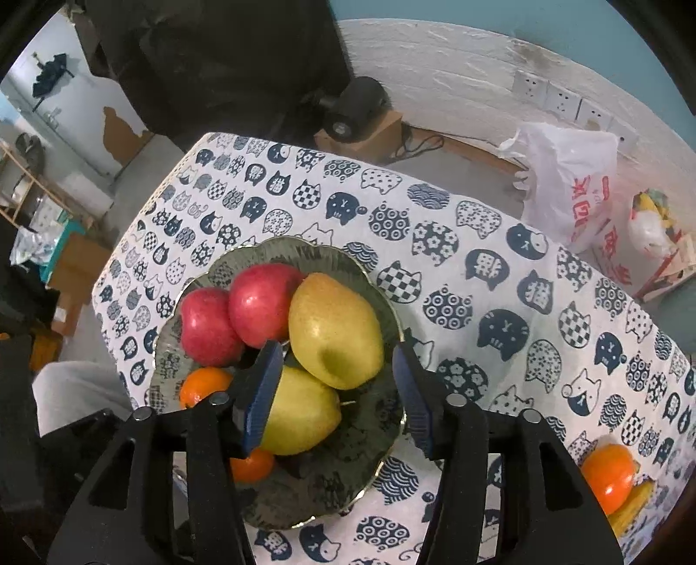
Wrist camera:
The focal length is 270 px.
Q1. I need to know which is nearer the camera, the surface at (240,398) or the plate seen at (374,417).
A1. the surface at (240,398)

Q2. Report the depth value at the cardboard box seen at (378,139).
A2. around 27.5 inches

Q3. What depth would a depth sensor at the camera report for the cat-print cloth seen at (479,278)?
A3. around 7.7 inches

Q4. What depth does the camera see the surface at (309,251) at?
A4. around 8.7 inches

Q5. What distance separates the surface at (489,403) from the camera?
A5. around 6.0 inches

